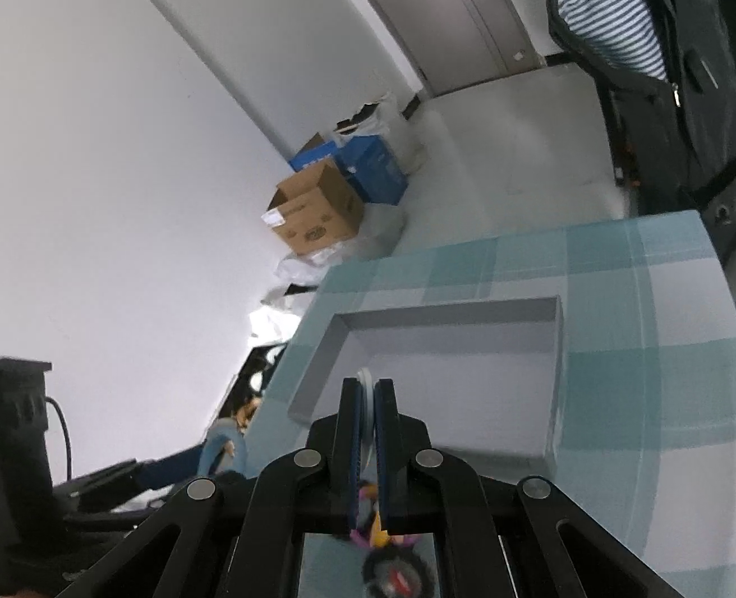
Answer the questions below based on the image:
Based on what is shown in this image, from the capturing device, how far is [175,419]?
911 millimetres

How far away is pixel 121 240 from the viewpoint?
2.629 feet

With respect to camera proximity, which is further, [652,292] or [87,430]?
[87,430]

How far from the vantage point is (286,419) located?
321 millimetres

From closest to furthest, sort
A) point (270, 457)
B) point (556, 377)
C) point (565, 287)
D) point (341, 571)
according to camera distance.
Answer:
point (556, 377) → point (341, 571) → point (565, 287) → point (270, 457)

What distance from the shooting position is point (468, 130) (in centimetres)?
150.0

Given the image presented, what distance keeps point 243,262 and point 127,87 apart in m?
0.745

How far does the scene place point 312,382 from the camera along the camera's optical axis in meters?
0.263

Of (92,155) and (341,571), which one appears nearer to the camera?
(341,571)

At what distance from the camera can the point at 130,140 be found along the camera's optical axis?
78.9 centimetres

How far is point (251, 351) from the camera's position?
1.131 metres

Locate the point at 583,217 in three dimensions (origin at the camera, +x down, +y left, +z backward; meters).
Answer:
(-0.221, -0.589, -0.796)

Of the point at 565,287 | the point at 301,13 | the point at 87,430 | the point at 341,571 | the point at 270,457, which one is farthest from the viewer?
the point at 301,13

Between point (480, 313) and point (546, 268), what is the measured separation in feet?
0.341

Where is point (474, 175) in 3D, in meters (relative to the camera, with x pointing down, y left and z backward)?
(-0.470, -0.404, -1.215)

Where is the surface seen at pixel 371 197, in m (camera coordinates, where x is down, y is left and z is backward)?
(-0.376, -0.011, -1.244)

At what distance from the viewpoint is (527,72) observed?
1.694 metres

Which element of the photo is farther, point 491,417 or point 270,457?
point 270,457

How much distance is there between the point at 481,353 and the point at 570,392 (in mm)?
76

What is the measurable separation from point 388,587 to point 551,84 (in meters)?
2.084

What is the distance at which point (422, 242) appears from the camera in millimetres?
1109

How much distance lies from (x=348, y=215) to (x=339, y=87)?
923 millimetres

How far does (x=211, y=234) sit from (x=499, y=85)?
1854mm
